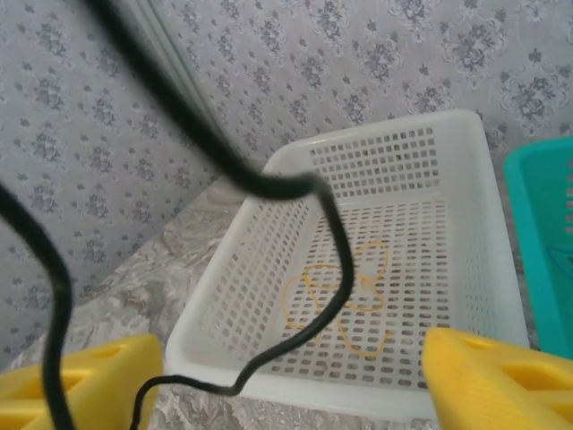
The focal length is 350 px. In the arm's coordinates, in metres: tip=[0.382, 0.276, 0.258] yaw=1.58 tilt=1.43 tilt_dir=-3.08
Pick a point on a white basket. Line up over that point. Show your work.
White basket: at (269, 381)
Going straight down, the gripper lands: below the picture
Gap right in the picture ≈ -0.064 m
Gap up in the picture ≈ 0.075 m
Picture right, in the arm's axes = (cos(yaw), sin(yaw)) = (cos(1.58), sin(1.58)) = (-0.009, 1.000)
Picture up, in the arm's axes = (-sin(yaw), cos(yaw)) = (-1.000, -0.009)
Move = gap right × picture right + gap up × picture up = -0.064 × (-0.009, 1.000) + 0.075 × (-1.000, -0.009) = (-0.074, -0.065) m
Goal = tip + move = (0.382, 0.276) + (-0.074, -0.065) = (0.308, 0.211) m
Length of the move = √((-0.074)² + (-0.065)²) = 0.098 m
Lined up already (within 0.02 m)? 0.098 ≥ 0.02, so no
